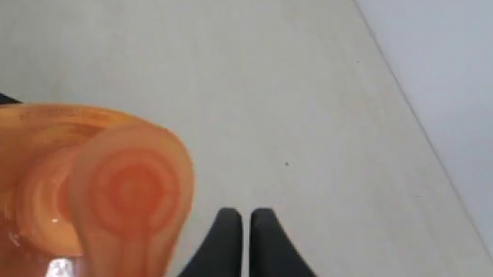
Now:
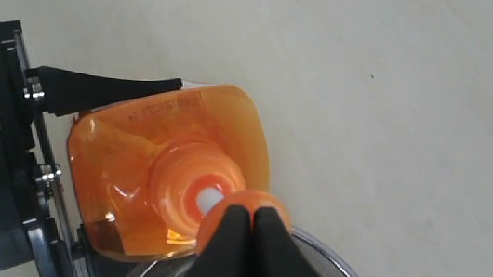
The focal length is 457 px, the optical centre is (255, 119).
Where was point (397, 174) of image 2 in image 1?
hidden
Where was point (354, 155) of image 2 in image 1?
hidden
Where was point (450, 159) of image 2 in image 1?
[349, 267]
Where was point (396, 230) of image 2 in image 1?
out of view
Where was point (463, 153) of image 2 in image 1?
[361, 262]
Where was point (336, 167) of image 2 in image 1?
hidden
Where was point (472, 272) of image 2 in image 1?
out of view
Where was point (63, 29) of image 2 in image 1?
out of view
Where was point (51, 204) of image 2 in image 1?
out of view
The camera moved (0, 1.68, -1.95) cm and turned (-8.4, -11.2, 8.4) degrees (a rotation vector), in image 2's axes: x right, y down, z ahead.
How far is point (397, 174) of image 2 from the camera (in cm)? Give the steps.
Match in image 1: hidden, so can't triangulate
Depth ~ 41.2 cm
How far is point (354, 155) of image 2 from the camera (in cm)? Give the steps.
Match in image 1: hidden, so can't triangulate
Depth ~ 41.4 cm
